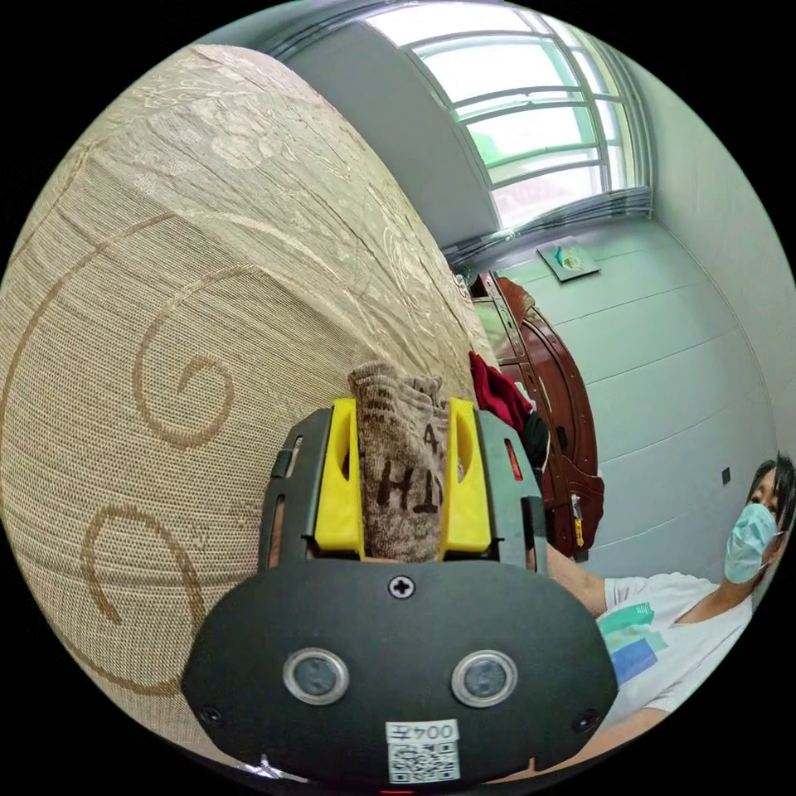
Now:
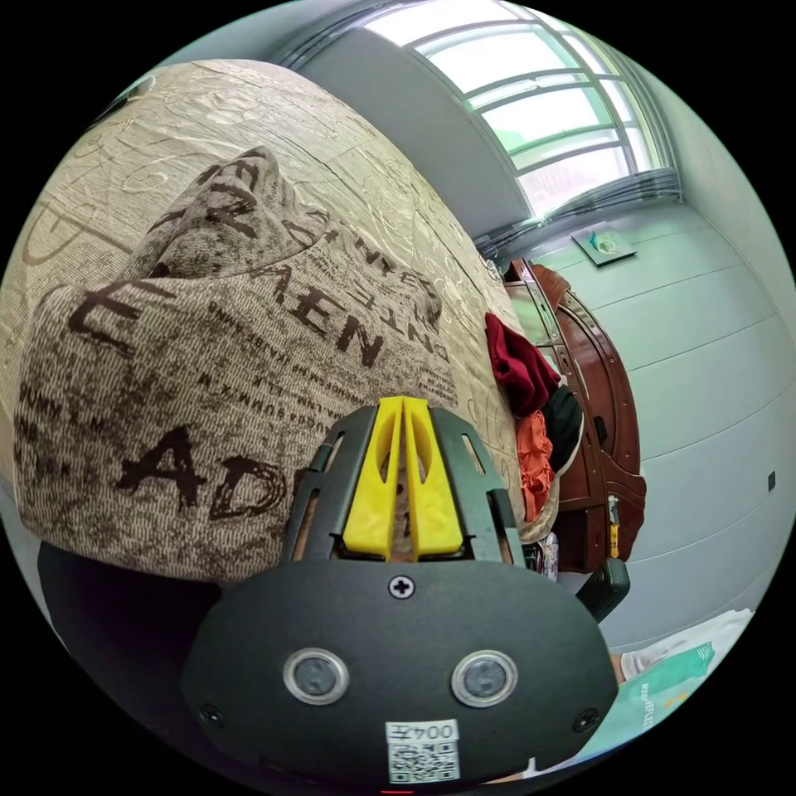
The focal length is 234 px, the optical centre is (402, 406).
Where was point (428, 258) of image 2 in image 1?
[434, 322]
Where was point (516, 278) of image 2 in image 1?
[484, 292]
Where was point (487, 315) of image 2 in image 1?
[471, 354]
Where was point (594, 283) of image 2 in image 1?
[557, 299]
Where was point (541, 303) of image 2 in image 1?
[507, 320]
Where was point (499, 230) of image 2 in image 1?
[467, 242]
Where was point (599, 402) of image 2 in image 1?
[560, 414]
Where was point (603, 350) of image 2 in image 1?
[564, 365]
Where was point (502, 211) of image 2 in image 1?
[472, 223]
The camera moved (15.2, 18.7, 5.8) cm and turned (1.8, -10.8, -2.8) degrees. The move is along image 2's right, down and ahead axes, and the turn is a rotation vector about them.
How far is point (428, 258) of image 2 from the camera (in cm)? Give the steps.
In image 1: (434, 322)
Lens distortion: too large to triangulate
Depth ≈ 55.8 cm
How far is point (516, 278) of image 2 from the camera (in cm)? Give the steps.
In image 1: (484, 292)
Lens distortion: too large to triangulate
Depth ≈ 180.4 cm
